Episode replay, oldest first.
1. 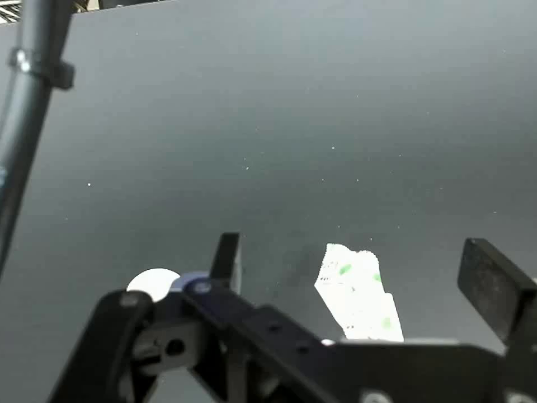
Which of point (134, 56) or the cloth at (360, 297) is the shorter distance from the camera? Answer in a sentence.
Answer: The cloth at (360, 297) is in front.
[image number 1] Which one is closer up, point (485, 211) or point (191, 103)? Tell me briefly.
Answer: Point (191, 103), I think.
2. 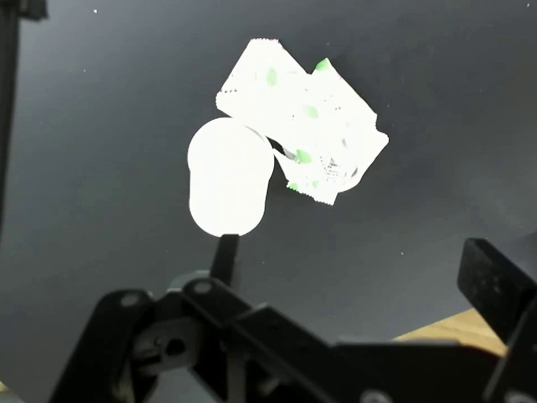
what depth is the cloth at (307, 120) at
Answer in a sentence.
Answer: It's 417mm away.
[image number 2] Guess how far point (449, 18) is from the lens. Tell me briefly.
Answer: Estimated at 386mm.
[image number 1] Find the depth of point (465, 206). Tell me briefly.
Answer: Around 625mm.
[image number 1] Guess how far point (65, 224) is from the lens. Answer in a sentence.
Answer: It's roughly 527mm from the lens.
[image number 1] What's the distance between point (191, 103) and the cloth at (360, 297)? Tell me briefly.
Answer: About 308mm apart.
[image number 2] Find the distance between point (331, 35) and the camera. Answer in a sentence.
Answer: I'd say 386mm.
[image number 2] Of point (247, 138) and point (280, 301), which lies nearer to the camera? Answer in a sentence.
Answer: Point (247, 138) is closer to the camera.
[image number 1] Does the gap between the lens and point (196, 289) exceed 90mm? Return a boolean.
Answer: True
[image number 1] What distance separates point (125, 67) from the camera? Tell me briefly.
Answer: Roughly 491mm.
